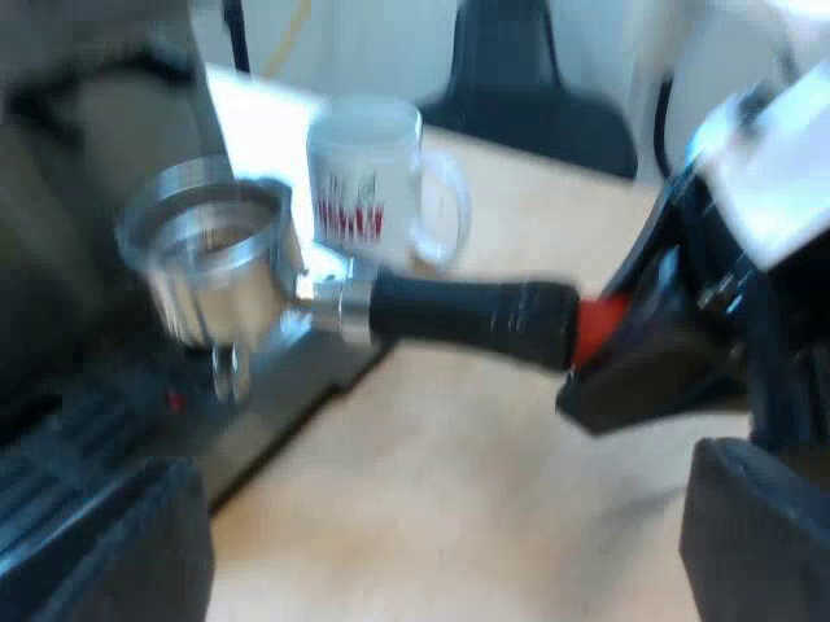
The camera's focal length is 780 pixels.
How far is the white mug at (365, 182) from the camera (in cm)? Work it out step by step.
True span ≈ 10.7 cm
Endpoints: (310, 182), (464, 182)
Apparent span = 464 - 310 = 154 px
Distance from the camera = focal length × true span / apparent span = 780 × 10.7 / 154 = 54.2 cm
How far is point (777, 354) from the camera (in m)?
0.191
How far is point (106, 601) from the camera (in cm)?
8.6
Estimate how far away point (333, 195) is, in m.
0.536
